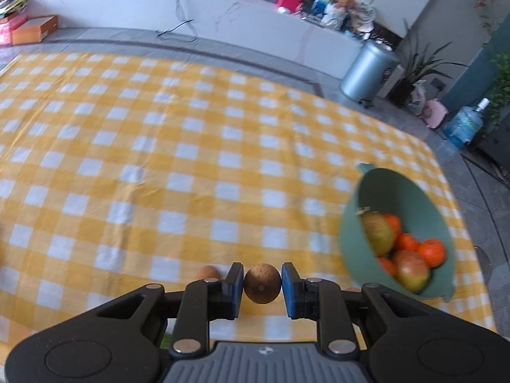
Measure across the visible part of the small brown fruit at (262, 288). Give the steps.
Real span ≈ 2.2 cm
Edge pixels: (262, 263), (262, 303)
Span in the image = 303 − 263 = 40 px
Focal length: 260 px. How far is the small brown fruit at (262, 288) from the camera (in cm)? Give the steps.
Distance = focal length × real span / span in the image = 260 × 2.2 / 40 = 14.3 cm
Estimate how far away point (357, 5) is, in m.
1.357
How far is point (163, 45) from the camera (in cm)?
123.0
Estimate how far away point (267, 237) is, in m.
0.324
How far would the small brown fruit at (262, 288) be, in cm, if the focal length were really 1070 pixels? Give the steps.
Distance = focal length × real span / span in the image = 1070 × 2.2 / 40 = 58.9 cm
